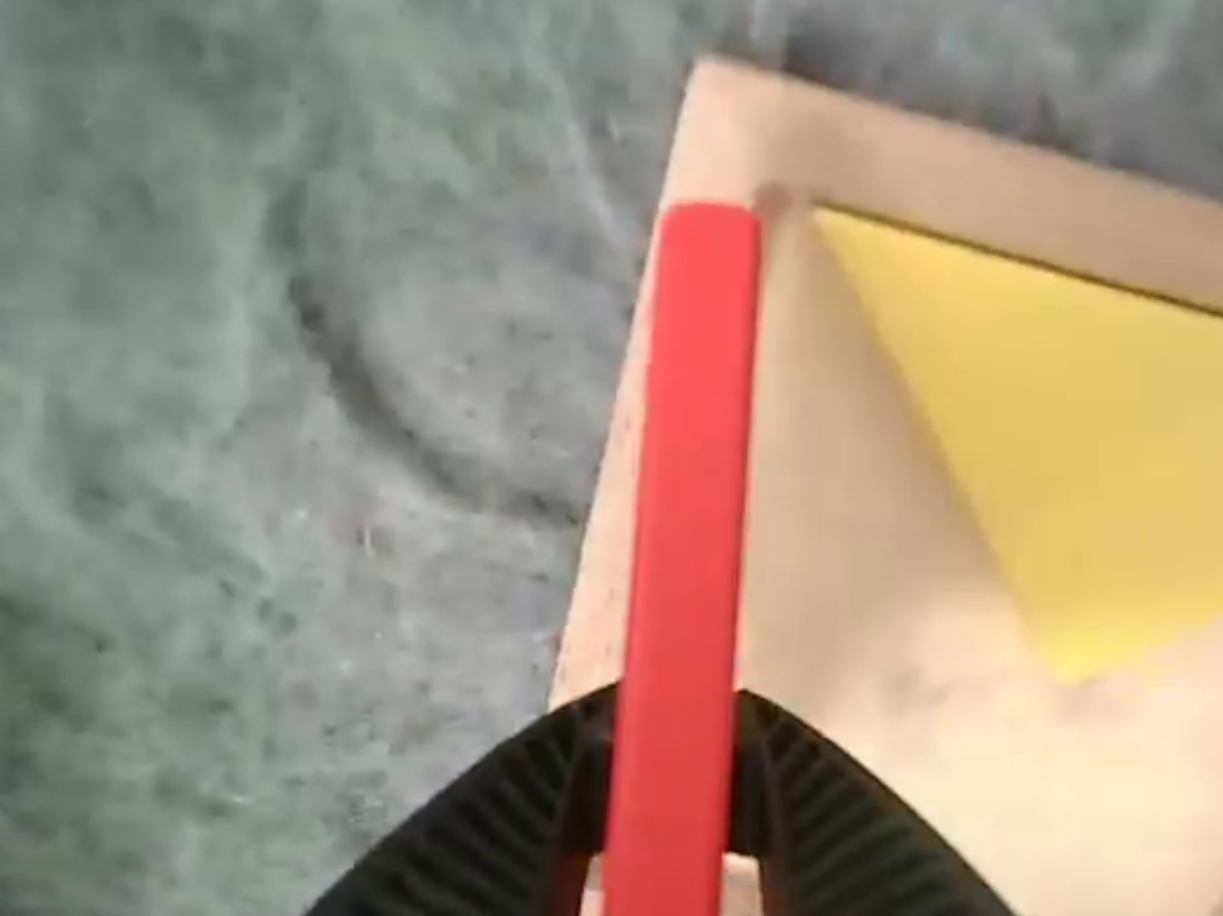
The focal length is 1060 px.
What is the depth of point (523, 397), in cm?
13.1
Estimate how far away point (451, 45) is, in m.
0.112
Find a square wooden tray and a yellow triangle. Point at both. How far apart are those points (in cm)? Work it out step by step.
Square wooden tray: at (1081, 212), depth ≈ 11.1 cm
Yellow triangle: at (1128, 458), depth ≈ 12.2 cm
Difference across the image ≈ 2.6 cm
Depth difference = 12.2 − 11.1 = 1.1 cm
Total distance = √(difference across the image² + depth difference²) = √(2.6² + 1.1²) = 2.8 cm
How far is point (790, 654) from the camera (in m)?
0.146
